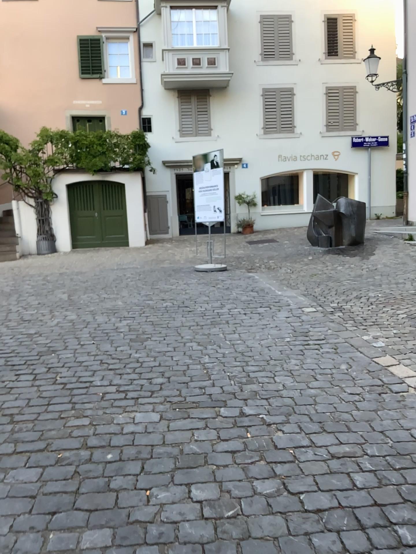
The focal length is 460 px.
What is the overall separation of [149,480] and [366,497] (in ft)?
3.18

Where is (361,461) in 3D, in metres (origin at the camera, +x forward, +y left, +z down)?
(2.29, -0.76, 0.94)

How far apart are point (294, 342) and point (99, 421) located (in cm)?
203

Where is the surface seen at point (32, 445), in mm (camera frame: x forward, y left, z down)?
(2510, 943, 946)

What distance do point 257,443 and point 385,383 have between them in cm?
121

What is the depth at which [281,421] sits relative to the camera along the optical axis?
269 centimetres

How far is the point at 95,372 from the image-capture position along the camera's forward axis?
11.8ft

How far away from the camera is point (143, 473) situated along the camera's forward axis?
222cm

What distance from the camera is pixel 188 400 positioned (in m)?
3.03

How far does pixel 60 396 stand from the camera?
315cm

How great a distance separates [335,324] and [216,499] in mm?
2974

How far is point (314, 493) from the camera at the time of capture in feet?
6.72

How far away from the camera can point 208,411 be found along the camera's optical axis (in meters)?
2.86

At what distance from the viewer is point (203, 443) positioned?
2479 mm

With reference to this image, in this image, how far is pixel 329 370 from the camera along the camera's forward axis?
346cm

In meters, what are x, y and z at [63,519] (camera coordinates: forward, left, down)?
(1.91, 0.59, 1.02)
